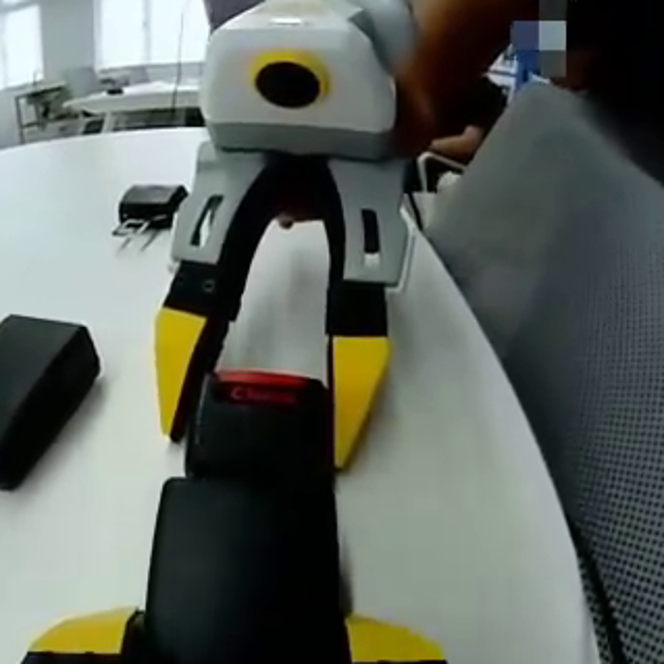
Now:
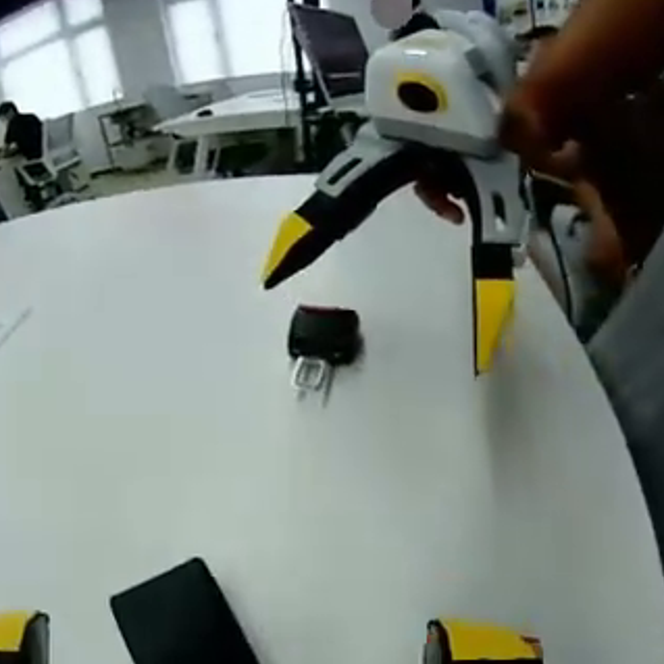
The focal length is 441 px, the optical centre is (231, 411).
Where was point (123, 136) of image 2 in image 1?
[37, 117]
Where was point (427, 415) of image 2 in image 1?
hidden
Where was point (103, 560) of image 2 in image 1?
out of view
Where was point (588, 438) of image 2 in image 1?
[411, 286]
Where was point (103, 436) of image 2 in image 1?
out of view
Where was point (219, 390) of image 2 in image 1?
[50, 254]
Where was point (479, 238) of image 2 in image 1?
moved
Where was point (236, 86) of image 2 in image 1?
[153, 73]
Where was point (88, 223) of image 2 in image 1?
out of view
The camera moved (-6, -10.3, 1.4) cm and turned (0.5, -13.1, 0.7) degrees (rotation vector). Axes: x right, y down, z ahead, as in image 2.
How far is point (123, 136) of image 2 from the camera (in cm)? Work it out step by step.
Match in image 1: (37, 117)
Lens distortion: too large to triangulate
Estimated depth ≈ 369.3 cm
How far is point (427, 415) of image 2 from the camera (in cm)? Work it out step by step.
Match in image 1: hidden, so can't triangulate
Estimated depth ≈ 26.8 cm
